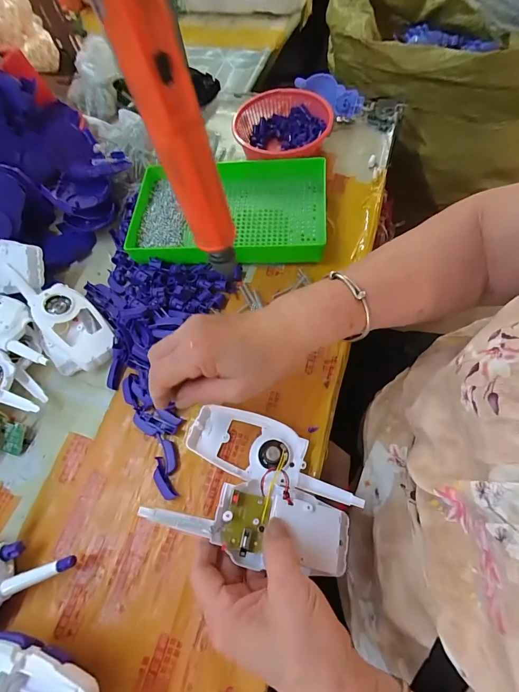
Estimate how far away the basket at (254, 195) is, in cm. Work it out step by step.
Opposite edges: (130, 219), (327, 214)
Real size ~ 24.8 cm
Size in the image = sqrt((327 - 130)**2 + (219 - 214)**2) = 197 px
Focal length ~ 360 px
Depth = focal length * real size / size in the image = 360 * 24.8 / 197 = 45.3 cm
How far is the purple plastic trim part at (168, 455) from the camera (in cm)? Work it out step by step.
Opposite edges: (167, 438), (168, 476)
Real size ~ 3.7 cm
Size in the image = sqrt((168 - 167)**2 + (476 - 438)**2) = 38 px
Depth = focal length * real size / size in the image = 360 * 3.7 / 38 = 35.1 cm
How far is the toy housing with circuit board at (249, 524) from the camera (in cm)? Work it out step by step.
Opposite edges: (137, 513), (348, 528)
Real size ~ 17.1 cm
Size in the image = sqrt((348 - 137)**2 + (528 - 513)**2) = 212 px
Depth = focal length * real size / size in the image = 360 * 17.1 / 212 = 29.0 cm
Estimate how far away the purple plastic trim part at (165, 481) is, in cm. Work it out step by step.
Opposite edges: (155, 457), (173, 500)
Real size ~ 4.4 cm
Size in the image = sqrt((173 - 155)**2 + (500 - 457)**2) = 47 px
Depth = focal length * real size / size in the image = 360 * 4.4 / 47 = 33.7 cm
